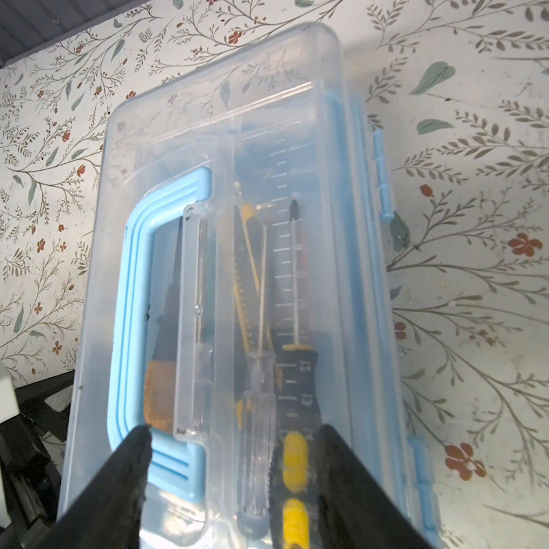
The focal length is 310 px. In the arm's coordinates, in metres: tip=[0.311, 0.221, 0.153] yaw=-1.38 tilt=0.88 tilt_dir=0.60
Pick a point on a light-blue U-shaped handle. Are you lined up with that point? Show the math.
Light-blue U-shaped handle: pixel (126, 384)
Going straight down, the gripper lands at: (318, 405)
Error right in the image: about -0.062 m
Error up in the image: about 0.016 m
Image right, in the arm's axes = (cos(yaw), sin(yaw)) = (cos(-1.38), sin(-1.38)) = (0.190, -0.982)
Image up, in the arm's axes = (-sin(yaw), cos(yaw)) = (0.982, 0.190)
Move = error right * image right + error up * image up = -0.062 * (0.190, -0.982) + 0.016 * (0.982, 0.190) = (0.004, 0.064) m
Goal = tip + move = (0.311, 0.221) + (0.004, 0.064) = (0.315, 0.285) m
Distance to move = sqrt(0.004^2 + 0.064^2) = 0.064 m
Lined up (within 0.02 m)? 0.064 >= 0.02, so no
